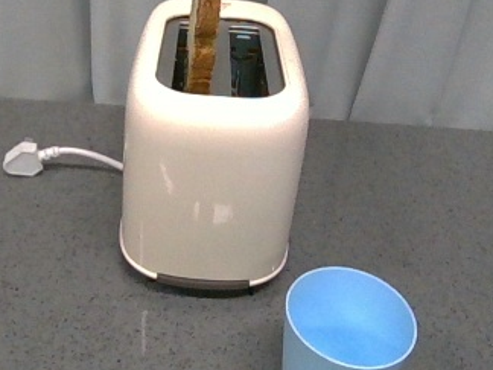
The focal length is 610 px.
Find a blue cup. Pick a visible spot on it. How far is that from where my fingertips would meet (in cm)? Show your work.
Where the fingertips would meet: pixel (243, 274), depth ≈ 10.2 cm
Blue cup: pixel (350, 326), depth ≈ 40.3 cm
Ahead = object depth - fingertip depth = 40.3 - 10.2 = 30.1 cm
Right of the fingertips ≈ 10.2 cm
Down from the fingertips ≈ 9.0 cm
Distance = √(ahead² + right² + down²) = √(30.1² + 10.2² + 9.0²) = 33.0 cm
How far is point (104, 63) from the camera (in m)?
0.70
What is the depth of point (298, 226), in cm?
55.9
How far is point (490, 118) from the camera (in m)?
0.71
